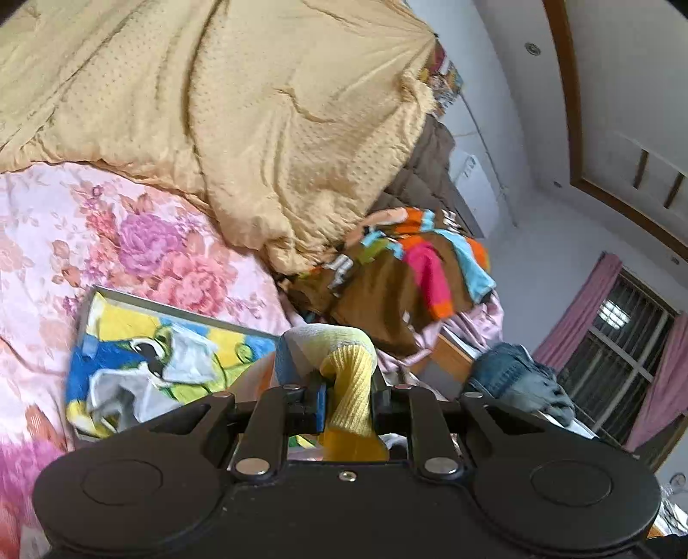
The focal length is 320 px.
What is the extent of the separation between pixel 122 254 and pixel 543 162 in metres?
3.103

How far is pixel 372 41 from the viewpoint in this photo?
3.029ft

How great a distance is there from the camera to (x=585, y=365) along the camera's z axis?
2.352 m

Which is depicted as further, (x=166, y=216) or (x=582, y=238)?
(x=582, y=238)

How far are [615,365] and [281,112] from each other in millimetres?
3232

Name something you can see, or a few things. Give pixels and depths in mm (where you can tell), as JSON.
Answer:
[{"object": "window", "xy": [619, 344]}, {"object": "tan quilt", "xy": [258, 129], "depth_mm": 772}, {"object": "striped sock", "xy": [351, 387], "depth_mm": 116}]

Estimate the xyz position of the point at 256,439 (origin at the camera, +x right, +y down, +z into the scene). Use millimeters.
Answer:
(-22, 34, 69)

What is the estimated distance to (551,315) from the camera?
2.539m

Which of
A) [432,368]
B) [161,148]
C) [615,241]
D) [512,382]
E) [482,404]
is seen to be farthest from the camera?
[615,241]

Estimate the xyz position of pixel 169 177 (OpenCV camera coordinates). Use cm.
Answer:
(-34.3, -22.8, 51.9)

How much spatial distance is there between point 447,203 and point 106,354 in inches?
40.42

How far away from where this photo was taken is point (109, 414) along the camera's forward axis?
0.215 metres

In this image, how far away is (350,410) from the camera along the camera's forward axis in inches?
4.30

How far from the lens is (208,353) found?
1.325ft

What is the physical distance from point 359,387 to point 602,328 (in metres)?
3.237

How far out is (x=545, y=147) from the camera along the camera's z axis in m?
2.136

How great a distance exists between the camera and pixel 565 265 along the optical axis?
8.380 feet

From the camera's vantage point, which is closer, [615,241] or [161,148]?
[161,148]
